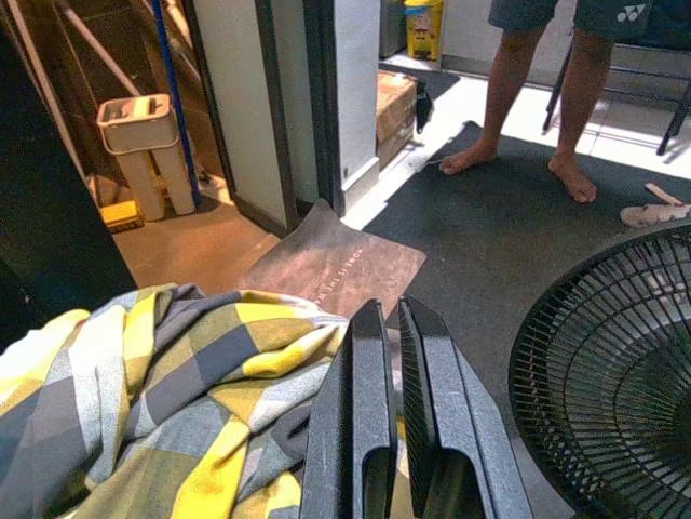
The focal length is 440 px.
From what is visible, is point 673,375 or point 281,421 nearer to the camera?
point 281,421

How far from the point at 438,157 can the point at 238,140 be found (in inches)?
22.99

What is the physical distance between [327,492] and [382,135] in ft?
3.901

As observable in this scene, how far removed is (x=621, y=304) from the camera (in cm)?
34.6

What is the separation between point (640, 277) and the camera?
1.094 feet

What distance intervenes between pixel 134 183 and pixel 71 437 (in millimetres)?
1061

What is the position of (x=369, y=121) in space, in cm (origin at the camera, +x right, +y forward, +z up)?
(6.1, 108.9, 32.9)

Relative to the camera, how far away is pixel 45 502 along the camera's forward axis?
211mm

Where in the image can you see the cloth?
(161, 421)

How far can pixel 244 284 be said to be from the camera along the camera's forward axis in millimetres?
995

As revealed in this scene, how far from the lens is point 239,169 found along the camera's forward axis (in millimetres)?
1066

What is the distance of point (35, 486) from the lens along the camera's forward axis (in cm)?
21.0

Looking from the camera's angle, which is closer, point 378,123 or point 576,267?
point 576,267

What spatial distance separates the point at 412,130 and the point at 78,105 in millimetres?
918

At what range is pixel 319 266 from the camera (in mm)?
1014

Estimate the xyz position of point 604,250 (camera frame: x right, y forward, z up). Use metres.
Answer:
(0.202, 0.340, 0.003)

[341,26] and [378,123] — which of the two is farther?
[378,123]

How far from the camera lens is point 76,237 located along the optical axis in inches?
15.59
